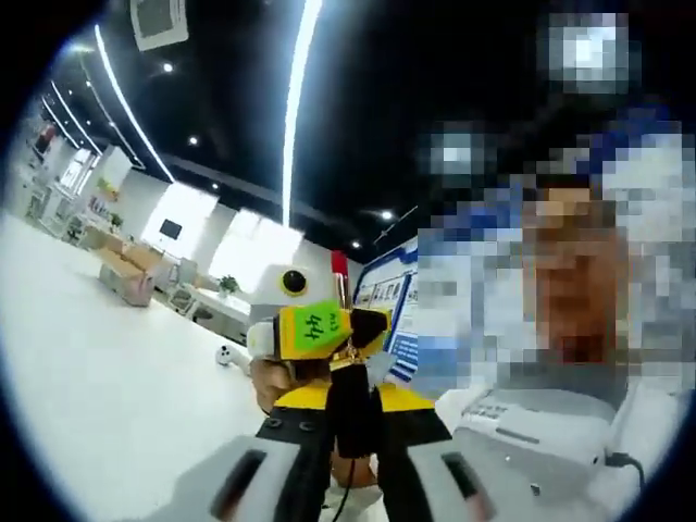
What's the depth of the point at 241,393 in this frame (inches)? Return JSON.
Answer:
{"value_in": 17.3}
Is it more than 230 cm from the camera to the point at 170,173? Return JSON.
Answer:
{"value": true}
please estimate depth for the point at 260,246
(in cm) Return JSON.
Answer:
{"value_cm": 515.3}
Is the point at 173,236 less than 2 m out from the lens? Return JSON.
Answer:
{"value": false}
